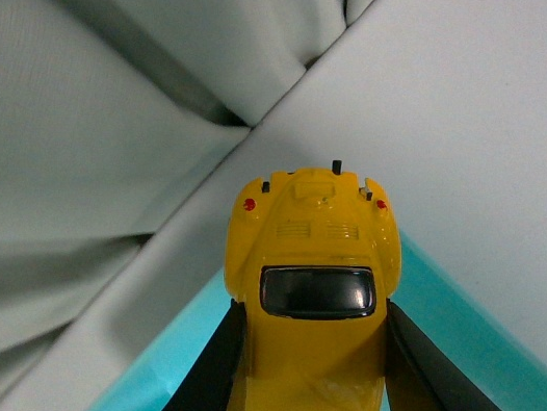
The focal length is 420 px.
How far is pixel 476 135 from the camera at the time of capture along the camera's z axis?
311mm

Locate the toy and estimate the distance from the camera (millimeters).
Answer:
(311, 309), 87 millimeters

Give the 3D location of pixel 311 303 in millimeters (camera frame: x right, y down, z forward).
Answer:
(8, 21, 88)

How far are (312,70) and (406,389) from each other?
30.4cm

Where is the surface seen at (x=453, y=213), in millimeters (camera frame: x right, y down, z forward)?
(134, 6, 309)

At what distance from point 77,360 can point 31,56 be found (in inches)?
12.87

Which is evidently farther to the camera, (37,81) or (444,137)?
(444,137)

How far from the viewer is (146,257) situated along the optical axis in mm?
356

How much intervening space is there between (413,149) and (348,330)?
0.259 metres

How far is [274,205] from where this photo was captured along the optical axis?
3.99 inches

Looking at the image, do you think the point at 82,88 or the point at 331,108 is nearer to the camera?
the point at 82,88

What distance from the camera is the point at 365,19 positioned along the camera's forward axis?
1.110 feet

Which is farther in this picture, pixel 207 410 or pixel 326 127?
pixel 326 127

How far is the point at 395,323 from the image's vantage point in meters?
0.086

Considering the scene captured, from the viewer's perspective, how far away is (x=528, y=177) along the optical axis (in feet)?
0.988

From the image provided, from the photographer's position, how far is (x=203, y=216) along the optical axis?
1.139 feet

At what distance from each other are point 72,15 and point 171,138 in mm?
104

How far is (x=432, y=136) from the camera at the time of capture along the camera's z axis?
0.317 m
